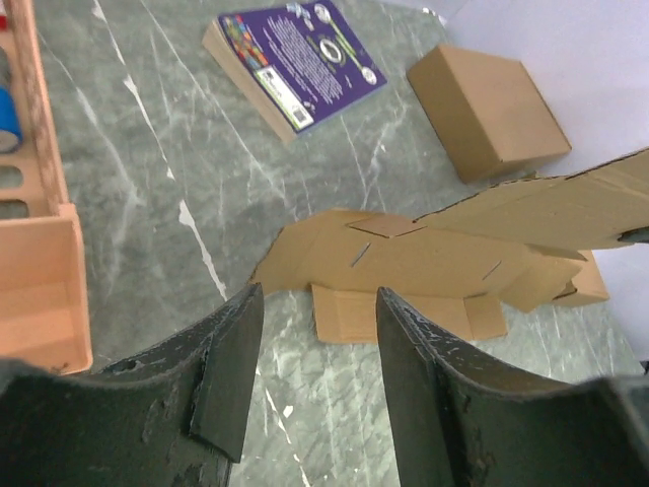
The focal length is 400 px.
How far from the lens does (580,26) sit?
62.0 cm

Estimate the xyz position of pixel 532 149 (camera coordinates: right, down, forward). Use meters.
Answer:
(0.300, -0.138, 0.564)

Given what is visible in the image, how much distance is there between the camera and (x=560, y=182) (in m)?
0.201

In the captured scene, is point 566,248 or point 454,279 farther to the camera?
point 454,279

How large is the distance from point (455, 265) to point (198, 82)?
0.942 feet

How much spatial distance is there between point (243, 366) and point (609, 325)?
0.699 m

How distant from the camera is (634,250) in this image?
0.626 m

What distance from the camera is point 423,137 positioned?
0.533 m

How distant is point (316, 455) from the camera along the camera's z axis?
0.285 metres

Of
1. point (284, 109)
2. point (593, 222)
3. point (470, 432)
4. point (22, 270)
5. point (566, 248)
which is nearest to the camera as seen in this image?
point (470, 432)

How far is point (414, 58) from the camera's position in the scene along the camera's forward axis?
60.9 cm

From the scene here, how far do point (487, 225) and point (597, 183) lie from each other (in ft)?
0.234

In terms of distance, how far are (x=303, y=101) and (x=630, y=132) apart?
53.8cm

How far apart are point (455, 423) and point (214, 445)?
0.058 meters

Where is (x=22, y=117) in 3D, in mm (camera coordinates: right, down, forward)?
(-196, -84, 256)

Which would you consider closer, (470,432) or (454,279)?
(470,432)

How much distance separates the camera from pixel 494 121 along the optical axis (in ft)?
1.733

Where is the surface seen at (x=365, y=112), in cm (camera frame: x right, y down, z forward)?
(5.1, -16.3, 48.2)

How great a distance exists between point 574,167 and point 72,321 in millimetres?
748

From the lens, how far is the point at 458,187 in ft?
1.748

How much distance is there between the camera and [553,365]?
492 millimetres

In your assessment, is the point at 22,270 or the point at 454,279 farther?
the point at 454,279

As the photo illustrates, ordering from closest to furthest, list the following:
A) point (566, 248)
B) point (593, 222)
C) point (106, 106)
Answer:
point (593, 222) < point (106, 106) < point (566, 248)
